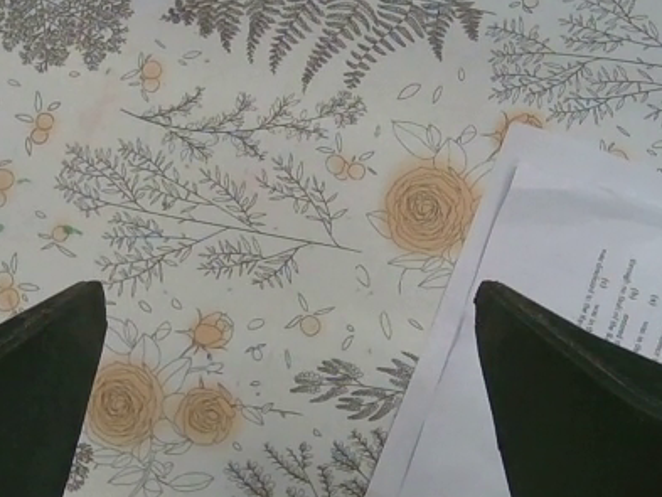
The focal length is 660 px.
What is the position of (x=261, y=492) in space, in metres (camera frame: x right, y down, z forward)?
(-0.032, 0.111, 0.307)

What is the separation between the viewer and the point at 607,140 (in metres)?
0.310

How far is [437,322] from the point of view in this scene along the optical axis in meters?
0.308

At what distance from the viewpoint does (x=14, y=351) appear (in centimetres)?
9.9

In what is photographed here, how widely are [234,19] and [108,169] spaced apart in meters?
0.098

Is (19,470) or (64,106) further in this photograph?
(64,106)

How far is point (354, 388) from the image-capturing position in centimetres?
30.8

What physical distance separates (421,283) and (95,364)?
0.193 meters

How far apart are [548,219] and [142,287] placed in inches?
7.61

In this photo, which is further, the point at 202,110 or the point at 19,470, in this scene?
the point at 202,110

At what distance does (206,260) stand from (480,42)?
0.168 metres

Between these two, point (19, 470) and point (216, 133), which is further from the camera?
point (216, 133)

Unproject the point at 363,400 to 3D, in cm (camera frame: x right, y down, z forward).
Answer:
(1.4, 6.9, 30.7)

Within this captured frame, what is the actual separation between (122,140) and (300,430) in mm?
165

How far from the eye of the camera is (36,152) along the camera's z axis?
32.5cm

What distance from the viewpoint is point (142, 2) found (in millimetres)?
328

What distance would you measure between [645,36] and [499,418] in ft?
0.821

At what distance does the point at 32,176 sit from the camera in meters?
0.324

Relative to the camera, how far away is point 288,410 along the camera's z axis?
0.309 metres

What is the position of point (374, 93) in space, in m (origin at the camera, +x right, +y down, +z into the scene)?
(0.021, -0.075, 0.318)

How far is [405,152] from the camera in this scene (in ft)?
1.033
